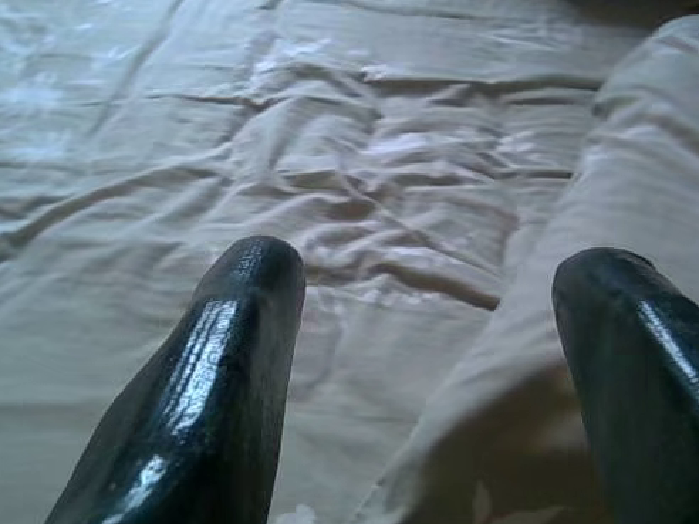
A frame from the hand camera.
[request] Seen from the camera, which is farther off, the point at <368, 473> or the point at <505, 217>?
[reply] the point at <505, 217>
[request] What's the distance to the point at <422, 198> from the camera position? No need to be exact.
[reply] around 55 cm
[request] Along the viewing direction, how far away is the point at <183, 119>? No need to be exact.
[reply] around 63 cm
